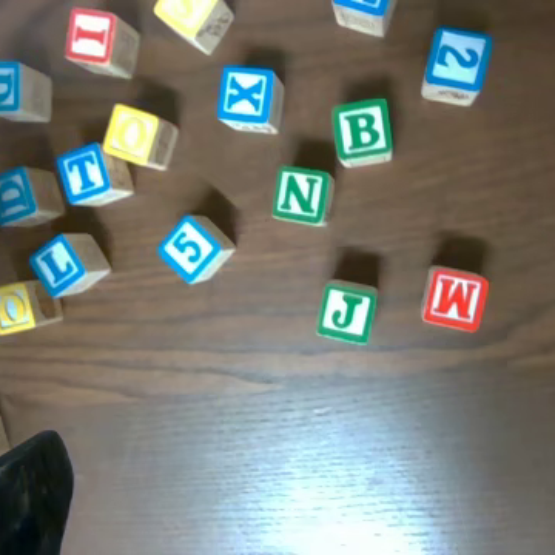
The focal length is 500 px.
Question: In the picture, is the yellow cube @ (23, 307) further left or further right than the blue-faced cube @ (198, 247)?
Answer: Left.

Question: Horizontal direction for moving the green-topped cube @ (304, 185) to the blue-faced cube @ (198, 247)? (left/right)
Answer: Left.

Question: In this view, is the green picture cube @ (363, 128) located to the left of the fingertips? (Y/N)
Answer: N.

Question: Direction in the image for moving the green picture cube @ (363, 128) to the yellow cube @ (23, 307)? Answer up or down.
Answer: Down.

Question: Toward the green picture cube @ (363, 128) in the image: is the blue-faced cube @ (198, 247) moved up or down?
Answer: Up.

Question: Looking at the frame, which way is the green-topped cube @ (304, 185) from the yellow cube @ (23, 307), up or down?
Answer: Up.

